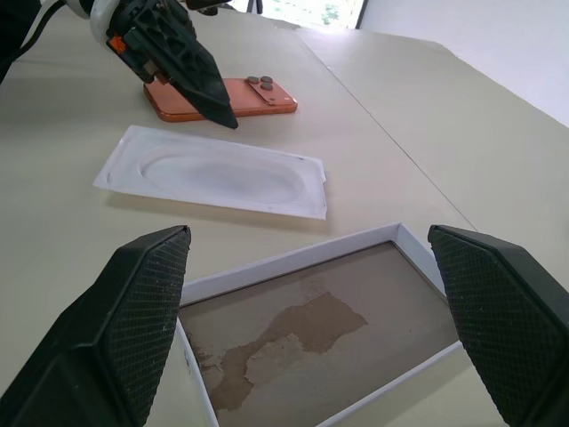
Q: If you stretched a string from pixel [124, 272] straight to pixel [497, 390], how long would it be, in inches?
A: 3.1
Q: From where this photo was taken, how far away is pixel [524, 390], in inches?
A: 2.5
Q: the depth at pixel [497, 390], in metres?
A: 0.071
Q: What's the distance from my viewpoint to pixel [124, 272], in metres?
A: 0.068
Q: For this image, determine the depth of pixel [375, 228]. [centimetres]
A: 26.4
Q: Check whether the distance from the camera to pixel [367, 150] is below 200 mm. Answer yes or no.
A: No
